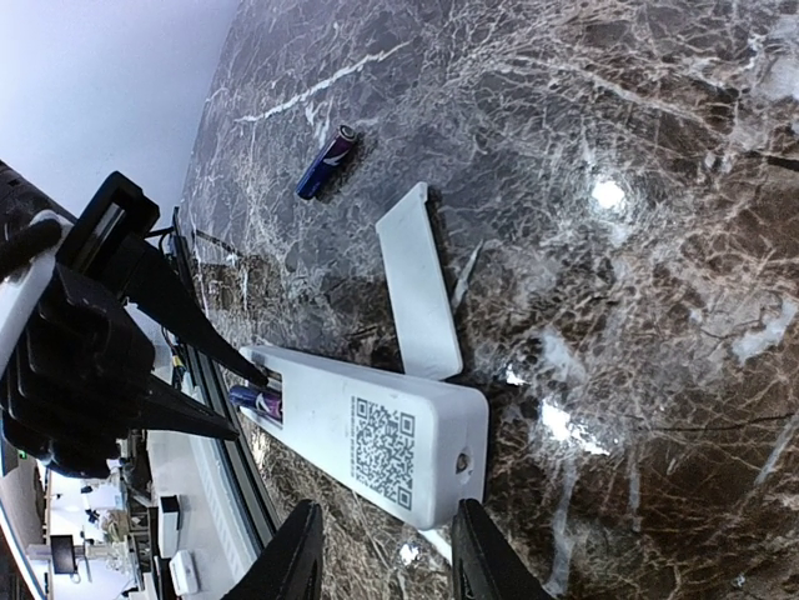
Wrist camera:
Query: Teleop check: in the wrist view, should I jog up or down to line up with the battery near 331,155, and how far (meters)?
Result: up 0.068 m
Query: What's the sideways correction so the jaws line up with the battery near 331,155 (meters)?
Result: left 0.025 m
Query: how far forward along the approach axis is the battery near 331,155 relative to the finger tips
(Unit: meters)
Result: 0.125 m
